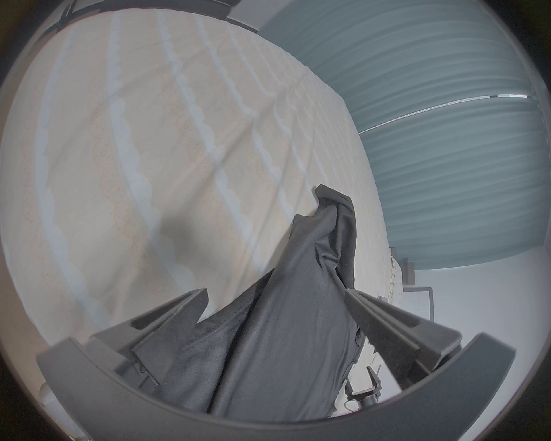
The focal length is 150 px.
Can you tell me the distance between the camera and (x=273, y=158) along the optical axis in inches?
7.65

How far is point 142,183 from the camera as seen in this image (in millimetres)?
89

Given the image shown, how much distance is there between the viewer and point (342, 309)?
0.283 metres

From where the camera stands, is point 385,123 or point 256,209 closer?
point 256,209

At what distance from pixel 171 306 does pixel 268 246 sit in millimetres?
115

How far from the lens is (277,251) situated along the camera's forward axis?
6.79 inches

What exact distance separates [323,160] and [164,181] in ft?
1.009

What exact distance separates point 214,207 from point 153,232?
5.6 cm

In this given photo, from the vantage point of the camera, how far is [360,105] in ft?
3.185

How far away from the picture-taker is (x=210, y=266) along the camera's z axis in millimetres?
120

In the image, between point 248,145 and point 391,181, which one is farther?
point 391,181

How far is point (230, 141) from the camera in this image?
0.489 ft

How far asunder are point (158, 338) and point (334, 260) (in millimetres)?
272

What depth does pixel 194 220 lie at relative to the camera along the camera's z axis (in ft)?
0.381

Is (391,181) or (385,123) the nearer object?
(385,123)

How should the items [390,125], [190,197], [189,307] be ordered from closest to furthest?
[189,307] → [190,197] → [390,125]

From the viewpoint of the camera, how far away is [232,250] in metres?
0.137

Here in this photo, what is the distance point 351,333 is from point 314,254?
1.041 feet

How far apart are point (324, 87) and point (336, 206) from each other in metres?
0.690

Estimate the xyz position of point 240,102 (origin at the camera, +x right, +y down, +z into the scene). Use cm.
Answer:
(-4.7, -15.9, 16.7)

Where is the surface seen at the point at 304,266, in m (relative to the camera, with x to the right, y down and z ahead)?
(0.042, 0.066, 0.204)

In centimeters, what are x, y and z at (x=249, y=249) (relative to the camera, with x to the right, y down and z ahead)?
(-2.6, 3.0, 14.9)

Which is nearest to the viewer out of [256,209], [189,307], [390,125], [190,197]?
[189,307]
